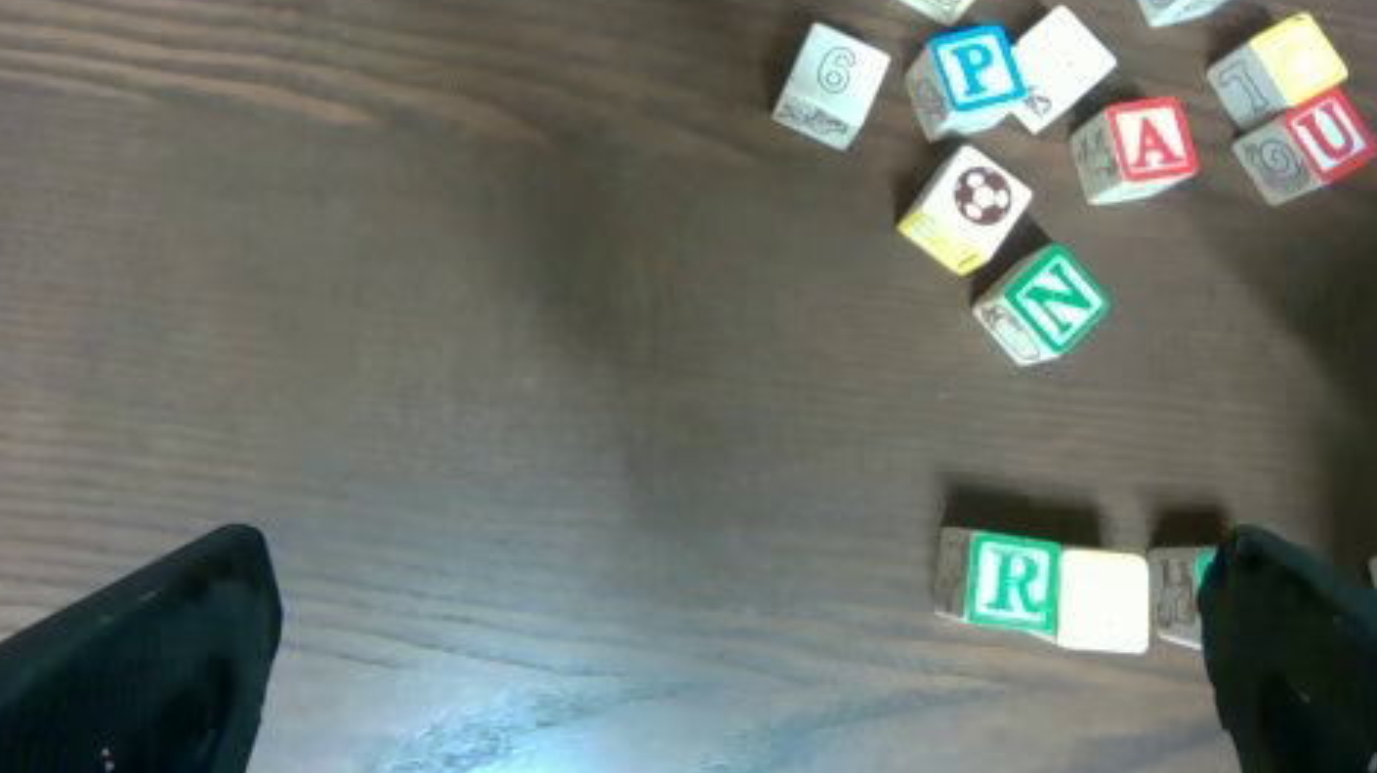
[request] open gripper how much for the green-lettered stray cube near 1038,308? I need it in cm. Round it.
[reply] 4
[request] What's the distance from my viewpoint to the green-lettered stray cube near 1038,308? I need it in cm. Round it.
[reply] 32
